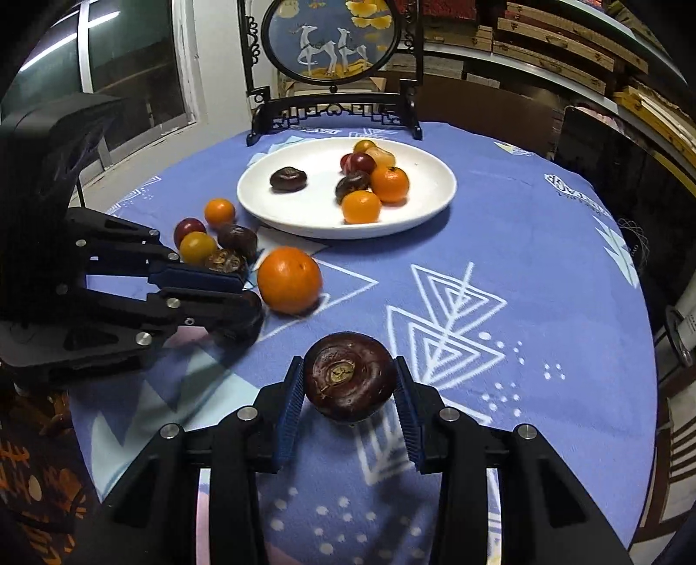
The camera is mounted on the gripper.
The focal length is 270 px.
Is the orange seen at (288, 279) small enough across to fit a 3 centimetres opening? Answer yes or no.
no

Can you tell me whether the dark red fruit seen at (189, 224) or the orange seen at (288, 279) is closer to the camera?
Between the dark red fruit seen at (189, 224) and the orange seen at (288, 279), the lens is nearest to the orange.

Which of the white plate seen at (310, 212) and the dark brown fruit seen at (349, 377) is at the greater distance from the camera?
Of the pair the white plate seen at (310, 212) and the dark brown fruit seen at (349, 377), the one farther out is the white plate.

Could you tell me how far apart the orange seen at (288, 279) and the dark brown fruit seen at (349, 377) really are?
From the orange seen at (288, 279) to the dark brown fruit seen at (349, 377) it is 8.9 centimetres.

